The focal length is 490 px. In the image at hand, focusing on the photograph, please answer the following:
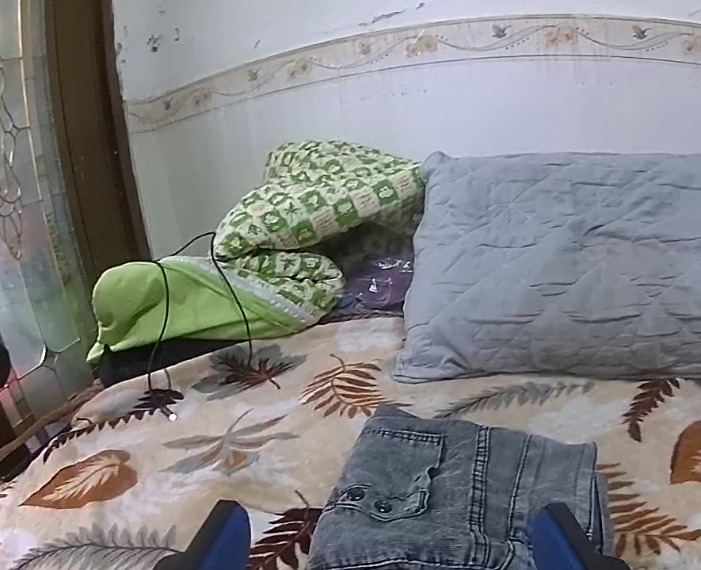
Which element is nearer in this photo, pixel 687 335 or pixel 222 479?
pixel 222 479

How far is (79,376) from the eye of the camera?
1106 millimetres

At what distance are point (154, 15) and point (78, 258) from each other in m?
0.737

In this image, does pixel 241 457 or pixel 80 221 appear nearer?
pixel 241 457

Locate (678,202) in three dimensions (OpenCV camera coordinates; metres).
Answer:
(0.472, -0.144, 0.594)

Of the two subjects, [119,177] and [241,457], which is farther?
[119,177]

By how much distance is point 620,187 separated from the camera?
2.119 ft

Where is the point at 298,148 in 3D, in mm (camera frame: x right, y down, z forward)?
(-119, -309, 1065)

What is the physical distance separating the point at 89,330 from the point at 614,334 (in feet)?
3.880

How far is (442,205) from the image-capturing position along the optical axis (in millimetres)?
765

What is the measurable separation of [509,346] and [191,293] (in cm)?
49.0

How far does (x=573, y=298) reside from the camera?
1.881ft

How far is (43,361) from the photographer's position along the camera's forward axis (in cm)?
100.8

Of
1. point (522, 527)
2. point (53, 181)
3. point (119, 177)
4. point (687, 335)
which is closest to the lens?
point (522, 527)

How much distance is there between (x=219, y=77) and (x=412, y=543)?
1229 mm

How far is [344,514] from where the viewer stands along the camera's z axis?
34.8 centimetres

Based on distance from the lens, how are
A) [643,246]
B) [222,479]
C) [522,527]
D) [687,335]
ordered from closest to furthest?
[522,527] < [222,479] < [687,335] < [643,246]

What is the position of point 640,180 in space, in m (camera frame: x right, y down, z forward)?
(0.432, -0.179, 0.638)

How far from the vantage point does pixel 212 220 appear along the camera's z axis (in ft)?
4.397

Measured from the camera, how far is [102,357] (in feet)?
2.529

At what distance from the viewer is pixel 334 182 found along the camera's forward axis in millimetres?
850

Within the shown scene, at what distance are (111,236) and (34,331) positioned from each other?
345mm

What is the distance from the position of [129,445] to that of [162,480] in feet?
0.361
